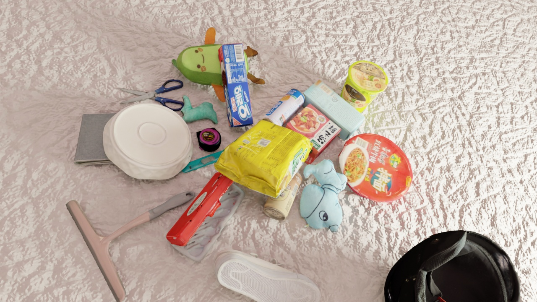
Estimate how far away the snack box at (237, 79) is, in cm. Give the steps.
Opposite edges: (230, 44), (242, 126)
Actual span ≈ 21.1 cm
Span in the image = √((242 − 230)² + (126 − 44)²) = 83 px
Focal length ≈ 380 px
Distance = focal length × actual span / span in the image = 380 × 21.1 / 83 = 96.6 cm
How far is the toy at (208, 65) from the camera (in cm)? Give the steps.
Opposite edges: (171, 60), (264, 82)
Actual span ≈ 25.8 cm
Span in the image = √((264 − 171)² + (82 − 60)²) = 96 px
Distance = focal length × actual span / span in the image = 380 × 25.8 / 96 = 102.1 cm
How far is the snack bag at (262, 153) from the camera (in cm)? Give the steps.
Opposite edges: (283, 126), (243, 186)
Actual span ≈ 16.4 cm
Span in the image = √((283 − 243)² + (186 − 126)²) = 72 px
Distance = focal length × actual span / span in the image = 380 × 16.4 / 72 = 86.6 cm
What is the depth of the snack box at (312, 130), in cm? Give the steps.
Opposite edges: (339, 127), (305, 162)
Actual span ≈ 12.9 cm
Span in the image = √((339 − 305)² + (162 − 127)²) = 49 px
Distance = focal length × actual span / span in the image = 380 × 12.9 / 49 = 100.0 cm
